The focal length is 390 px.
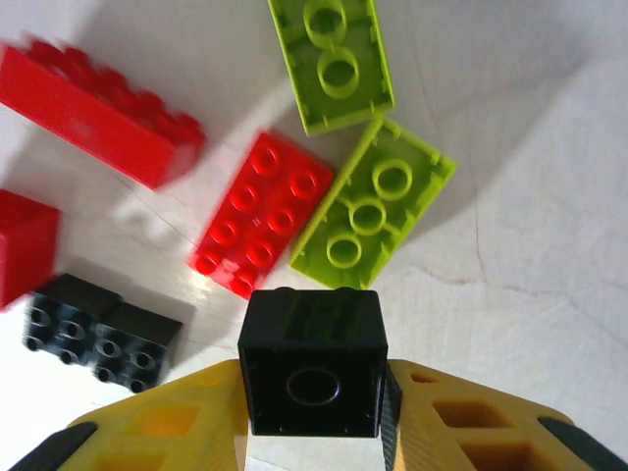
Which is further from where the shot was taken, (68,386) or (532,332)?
(68,386)

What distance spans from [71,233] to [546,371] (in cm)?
23.3

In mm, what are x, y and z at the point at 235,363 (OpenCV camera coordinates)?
(-17, 29, 87)

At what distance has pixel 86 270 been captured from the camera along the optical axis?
0.184 m

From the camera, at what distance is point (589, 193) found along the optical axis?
152mm

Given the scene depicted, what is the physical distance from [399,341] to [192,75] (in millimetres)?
147

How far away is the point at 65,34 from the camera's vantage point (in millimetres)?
148

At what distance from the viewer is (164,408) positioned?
7.0cm

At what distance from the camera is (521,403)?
68 mm

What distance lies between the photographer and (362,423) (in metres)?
0.085

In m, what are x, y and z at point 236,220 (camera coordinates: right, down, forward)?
(-0.028, -0.006, 0.147)

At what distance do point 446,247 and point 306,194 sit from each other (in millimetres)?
68

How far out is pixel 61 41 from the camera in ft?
0.490

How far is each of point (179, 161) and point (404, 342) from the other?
12.8 centimetres

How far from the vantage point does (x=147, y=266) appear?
7.10 inches

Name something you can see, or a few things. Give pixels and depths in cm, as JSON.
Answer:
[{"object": "red lego", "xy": [263, 214], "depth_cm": 14.5}, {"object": "small black lego", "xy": [312, 364], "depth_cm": 8.0}]

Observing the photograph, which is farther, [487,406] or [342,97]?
[342,97]

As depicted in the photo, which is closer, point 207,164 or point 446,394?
point 446,394
